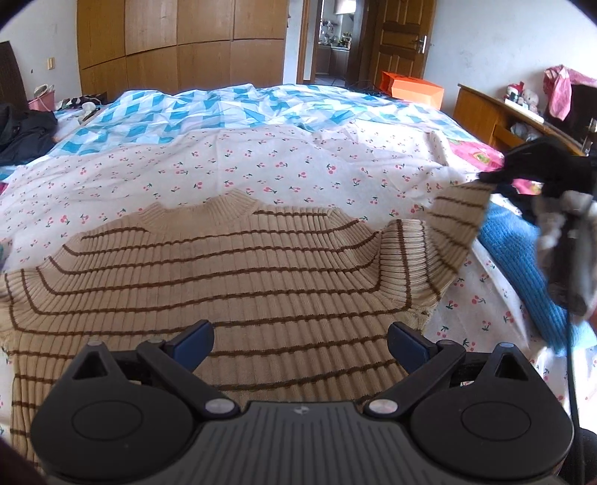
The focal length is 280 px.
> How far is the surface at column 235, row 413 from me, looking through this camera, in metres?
Roughly 0.058 m.
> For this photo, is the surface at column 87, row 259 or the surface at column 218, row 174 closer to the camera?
The surface at column 87, row 259.
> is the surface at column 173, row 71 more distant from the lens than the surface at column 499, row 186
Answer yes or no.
Yes.
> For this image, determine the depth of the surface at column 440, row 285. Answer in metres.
Roughly 0.239 m.
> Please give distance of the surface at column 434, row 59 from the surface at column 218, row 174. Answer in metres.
Roughly 2.459 m.
